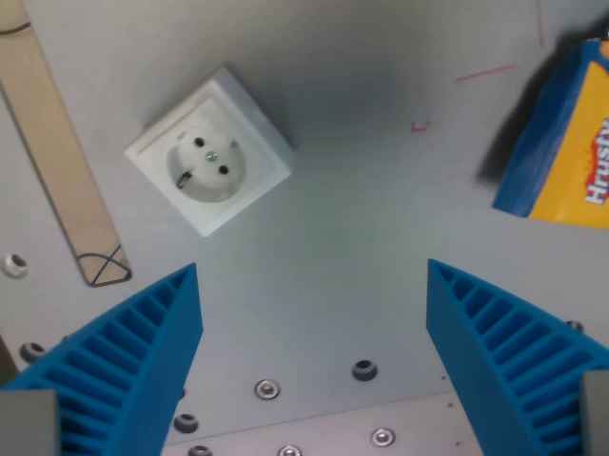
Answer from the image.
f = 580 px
From the viewpoint of this photo, the point at (419, 182) is 35.1 cm away.
From the viewpoint of this photo, the point at (590, 263) is 37.6 cm away.
From the viewpoint of this photo, the point at (334, 226) is 36.3 cm away.
